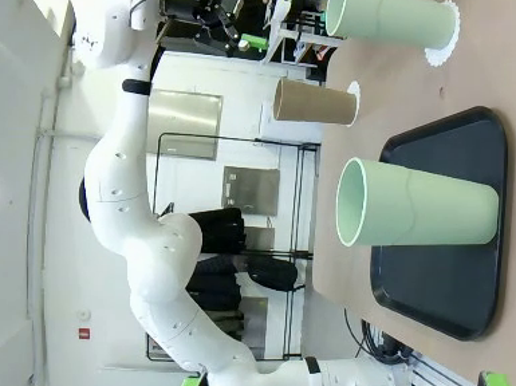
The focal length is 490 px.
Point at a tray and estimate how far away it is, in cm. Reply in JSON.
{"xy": [444, 287], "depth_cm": 59.9}
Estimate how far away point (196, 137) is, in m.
4.113
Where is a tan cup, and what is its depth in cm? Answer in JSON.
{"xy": [298, 101], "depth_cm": 90.2}
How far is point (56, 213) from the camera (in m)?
3.782
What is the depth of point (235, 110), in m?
4.203
